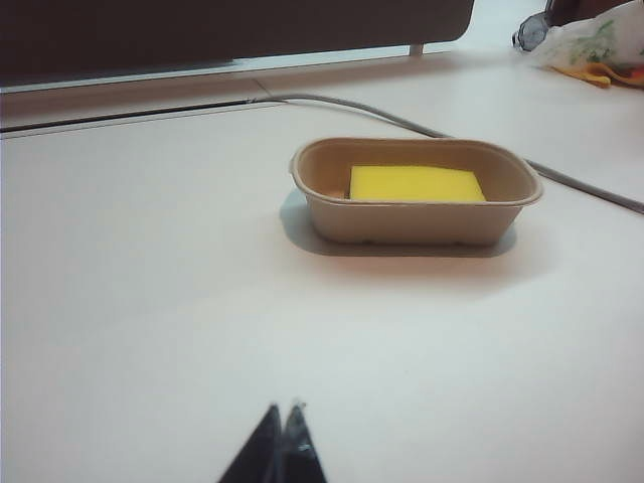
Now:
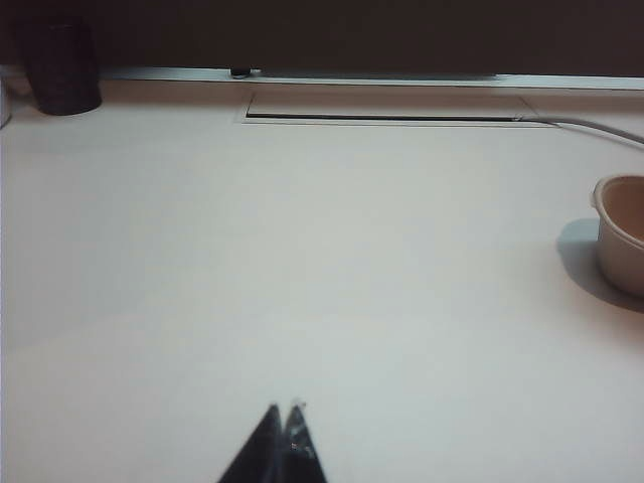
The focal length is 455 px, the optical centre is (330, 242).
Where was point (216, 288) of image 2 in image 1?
out of view
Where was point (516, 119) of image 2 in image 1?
[249, 101]
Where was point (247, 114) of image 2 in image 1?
out of view
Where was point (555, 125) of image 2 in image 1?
[285, 102]
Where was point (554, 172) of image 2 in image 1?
[282, 146]
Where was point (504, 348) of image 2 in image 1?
[226, 323]
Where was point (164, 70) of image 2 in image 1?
out of view
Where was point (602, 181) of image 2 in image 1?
[299, 149]
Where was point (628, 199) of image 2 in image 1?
[328, 161]
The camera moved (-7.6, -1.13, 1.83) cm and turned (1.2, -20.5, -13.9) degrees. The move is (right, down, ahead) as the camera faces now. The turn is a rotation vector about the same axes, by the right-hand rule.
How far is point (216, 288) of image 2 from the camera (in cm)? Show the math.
In image 1: out of view, so can't triangulate
Estimated depth ≈ 30.7 cm
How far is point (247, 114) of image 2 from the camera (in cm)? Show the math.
In image 1: out of view, so can't triangulate
Estimated depth ≈ 55.7 cm
